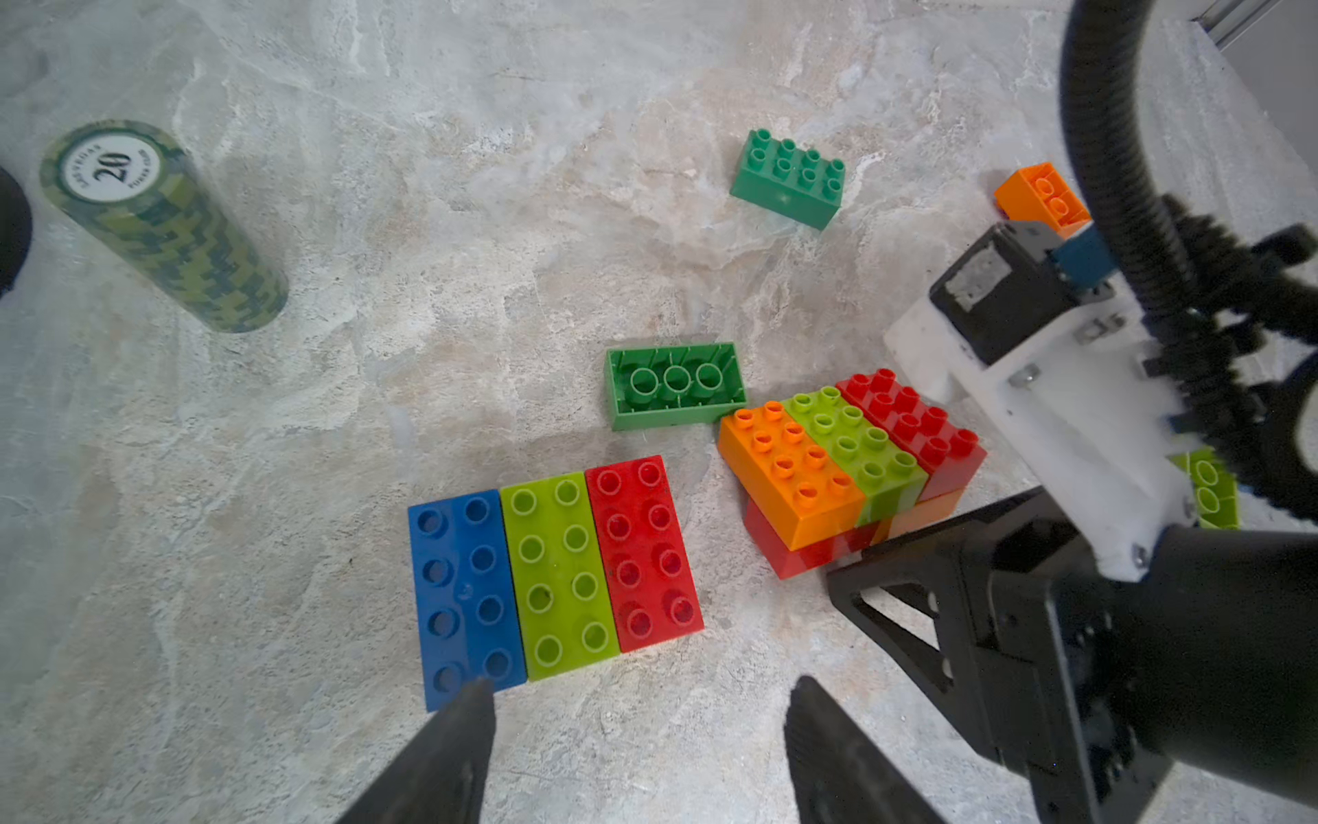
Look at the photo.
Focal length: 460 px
in the image, relative to the blue brick near 463,591, is the lone orange brick near 1042,195 left or right?
right
Given that the dark green studded brick near 789,178 won't move, must the lone orange brick near 1042,195 go left or right to reach it?
left
What should the robot do to move the upturned green brick near 674,386 to where the lone orange brick near 1042,195 is? Give the distances along the camera's left/right, up/down and forward/back. Answer in meters. Count right and down and forward as positive.
0.243, -0.123, 0.077
